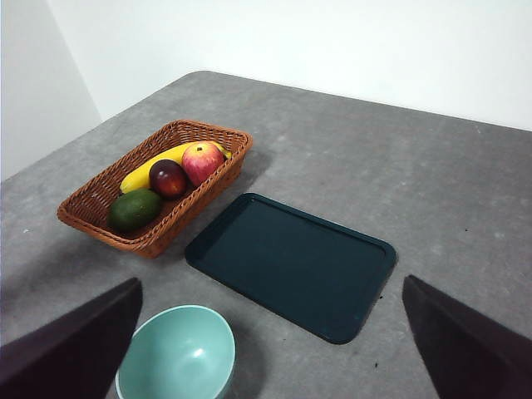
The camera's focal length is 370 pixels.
- Fingertips to the dark tray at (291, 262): how far (m)?
- 0.391 metres, roughly.
